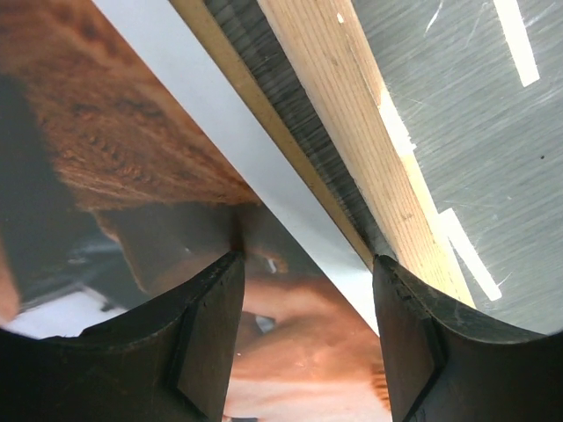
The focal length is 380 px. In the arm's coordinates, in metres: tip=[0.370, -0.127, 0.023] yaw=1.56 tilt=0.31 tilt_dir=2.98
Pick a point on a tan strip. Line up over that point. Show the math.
Tan strip: pixel (315, 26)
Spot straight below the gripper: (307, 252)
Gap right in the picture ≈ 0.003 m
Gap up in the picture ≈ 0.082 m
Picture right, in the arm's axes = (cos(yaw), sin(yaw)) = (cos(1.56), sin(1.56)) = (0.011, 1.000)
Picture up, in the arm's axes = (-sin(yaw), cos(yaw)) = (-1.000, 0.011)
Move = gap right · picture right + gap up · picture up = 0.003 · (0.011, 1.000) + 0.082 · (-1.000, 0.011) = (-0.082, 0.004) m
Target = tip + move = (0.370, -0.127) + (-0.082, 0.004) = (0.288, -0.123) m
Length of the move = √((-0.082)² + 0.004²) = 0.082 m
Lined up before the move (within 0.02 m)? 0.082 ≥ 0.02, so no
